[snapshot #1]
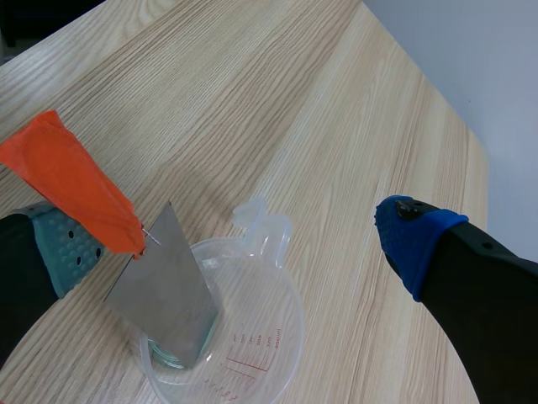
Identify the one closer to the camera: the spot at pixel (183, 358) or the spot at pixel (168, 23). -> The spot at pixel (183, 358).
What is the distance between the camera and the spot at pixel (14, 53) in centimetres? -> Approx. 23.9 centimetres.
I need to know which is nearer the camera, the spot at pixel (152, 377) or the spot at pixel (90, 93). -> The spot at pixel (152, 377).
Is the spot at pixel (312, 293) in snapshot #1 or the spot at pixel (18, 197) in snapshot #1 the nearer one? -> The spot at pixel (18, 197) in snapshot #1.
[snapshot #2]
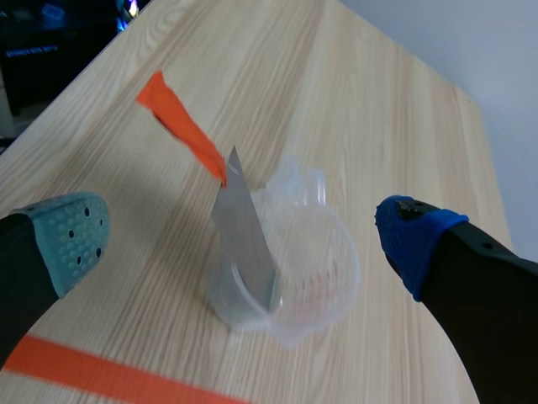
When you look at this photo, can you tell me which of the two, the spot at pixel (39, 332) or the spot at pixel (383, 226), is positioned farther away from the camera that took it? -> The spot at pixel (39, 332).
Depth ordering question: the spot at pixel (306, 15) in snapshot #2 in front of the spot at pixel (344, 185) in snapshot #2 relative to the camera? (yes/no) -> No.
